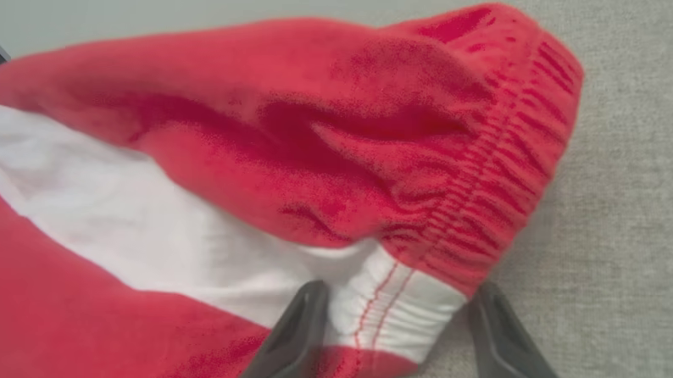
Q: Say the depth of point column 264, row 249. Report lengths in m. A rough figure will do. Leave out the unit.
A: 0.11
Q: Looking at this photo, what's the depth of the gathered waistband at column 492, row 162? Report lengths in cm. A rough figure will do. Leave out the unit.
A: 8
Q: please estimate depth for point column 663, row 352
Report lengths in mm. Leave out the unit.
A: 73
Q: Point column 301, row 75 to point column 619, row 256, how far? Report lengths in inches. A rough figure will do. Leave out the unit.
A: 3
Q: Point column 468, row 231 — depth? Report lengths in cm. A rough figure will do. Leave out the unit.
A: 8
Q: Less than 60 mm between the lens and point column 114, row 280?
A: No
